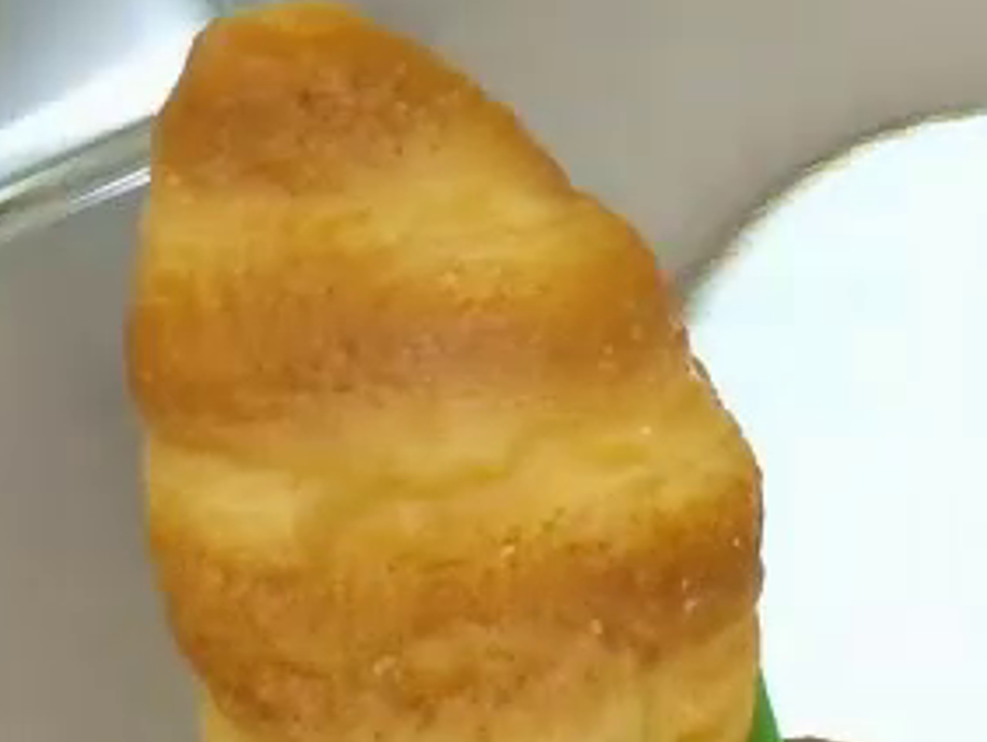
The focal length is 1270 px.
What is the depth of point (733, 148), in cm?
33.2
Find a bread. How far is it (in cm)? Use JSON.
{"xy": [453, 484], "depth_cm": 10.0}
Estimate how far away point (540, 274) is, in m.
0.100
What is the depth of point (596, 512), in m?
0.101
